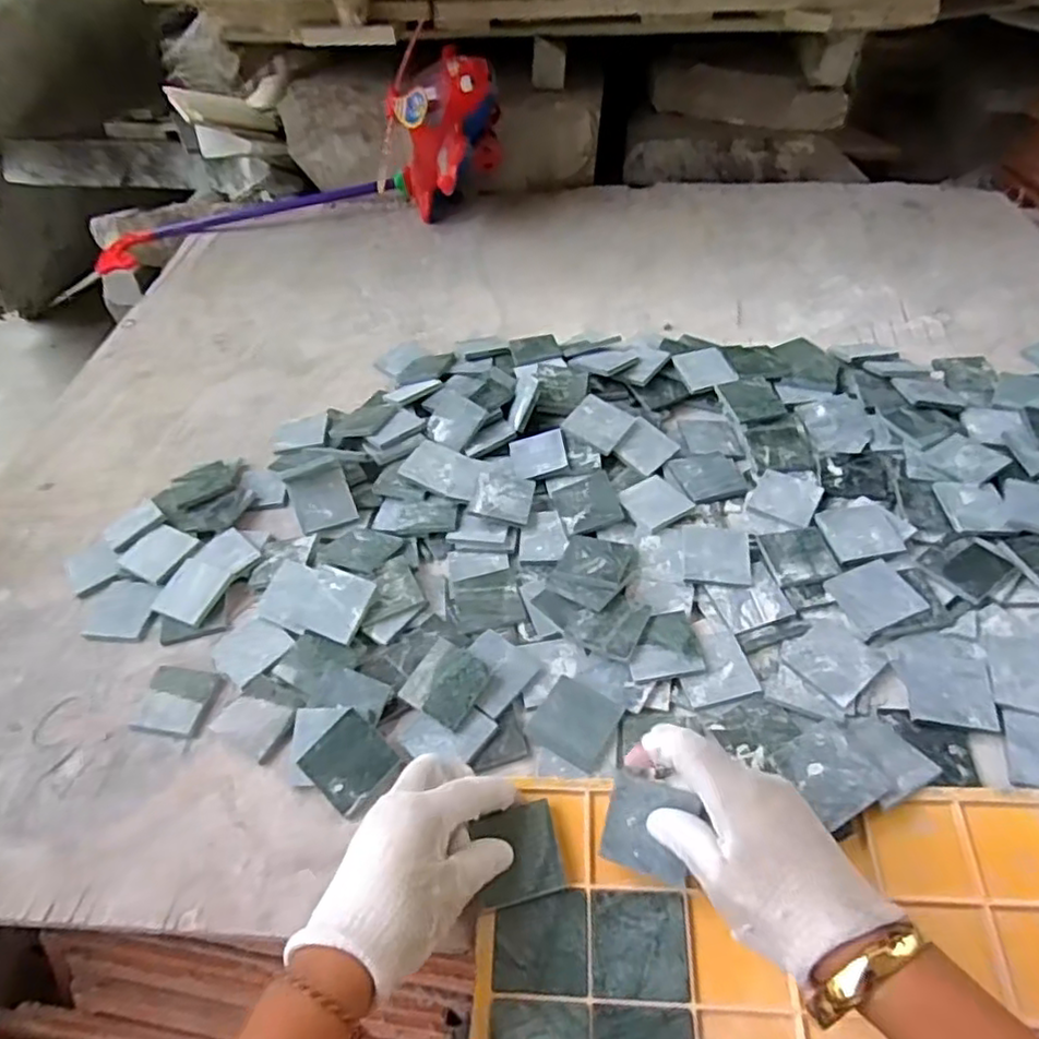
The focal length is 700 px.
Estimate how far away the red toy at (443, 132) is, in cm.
87.2
